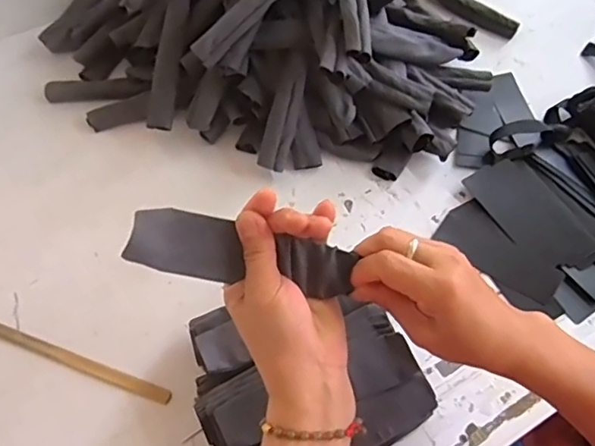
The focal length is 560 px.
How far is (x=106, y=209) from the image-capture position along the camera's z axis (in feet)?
2.33

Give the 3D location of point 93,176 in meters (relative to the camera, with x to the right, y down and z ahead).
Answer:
(-0.263, -0.060, 0.737)

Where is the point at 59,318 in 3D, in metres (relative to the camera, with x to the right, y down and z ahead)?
(-0.267, 0.108, 0.643)

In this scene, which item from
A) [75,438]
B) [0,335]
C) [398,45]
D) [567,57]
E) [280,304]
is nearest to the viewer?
[280,304]

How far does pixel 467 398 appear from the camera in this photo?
22.27 inches

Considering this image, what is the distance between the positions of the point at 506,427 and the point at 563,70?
55.1 cm

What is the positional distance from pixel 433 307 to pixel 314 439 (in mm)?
112

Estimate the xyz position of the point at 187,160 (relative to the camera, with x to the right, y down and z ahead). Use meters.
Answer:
(-0.143, -0.082, 0.737)

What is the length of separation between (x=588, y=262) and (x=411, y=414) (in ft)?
0.94

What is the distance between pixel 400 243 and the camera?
37.0 centimetres

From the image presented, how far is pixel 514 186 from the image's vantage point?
0.69 metres

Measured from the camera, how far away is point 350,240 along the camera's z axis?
2.204 ft

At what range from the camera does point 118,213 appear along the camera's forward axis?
0.70 meters

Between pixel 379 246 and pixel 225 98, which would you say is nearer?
pixel 379 246

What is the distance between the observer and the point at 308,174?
2.385 feet

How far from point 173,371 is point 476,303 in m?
0.36

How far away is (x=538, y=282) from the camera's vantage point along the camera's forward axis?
625 mm

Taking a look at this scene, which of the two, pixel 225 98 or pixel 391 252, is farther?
pixel 225 98

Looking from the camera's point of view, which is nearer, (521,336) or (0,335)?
(521,336)

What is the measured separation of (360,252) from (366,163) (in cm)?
35.5

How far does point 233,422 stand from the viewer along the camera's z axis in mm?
505

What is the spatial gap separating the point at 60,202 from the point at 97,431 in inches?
11.73

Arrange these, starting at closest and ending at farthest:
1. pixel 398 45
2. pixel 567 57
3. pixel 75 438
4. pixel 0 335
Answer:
1. pixel 75 438
2. pixel 0 335
3. pixel 398 45
4. pixel 567 57
